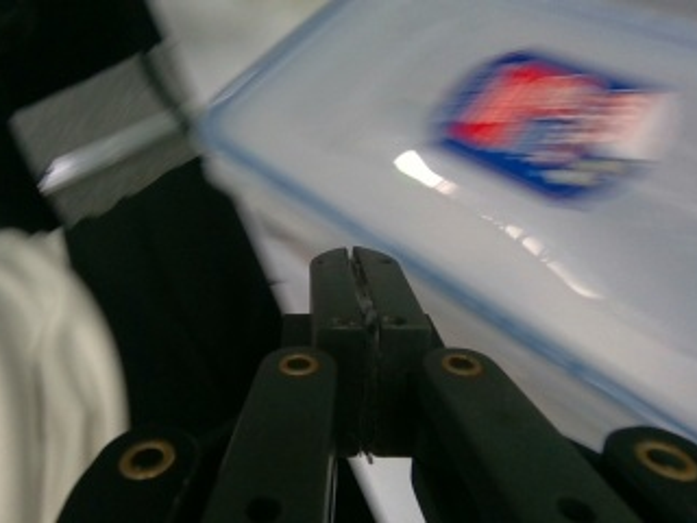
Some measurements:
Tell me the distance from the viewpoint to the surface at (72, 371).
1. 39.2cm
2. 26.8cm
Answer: 2
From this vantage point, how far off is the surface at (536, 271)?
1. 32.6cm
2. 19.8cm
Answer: 2
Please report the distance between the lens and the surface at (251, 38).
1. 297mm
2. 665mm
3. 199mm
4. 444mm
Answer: 1
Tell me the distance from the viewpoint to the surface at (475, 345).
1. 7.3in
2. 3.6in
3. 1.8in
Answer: 1
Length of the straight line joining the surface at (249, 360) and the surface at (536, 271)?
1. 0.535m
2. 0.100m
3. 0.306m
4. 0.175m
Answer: 4
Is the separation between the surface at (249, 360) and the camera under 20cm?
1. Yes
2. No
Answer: 2
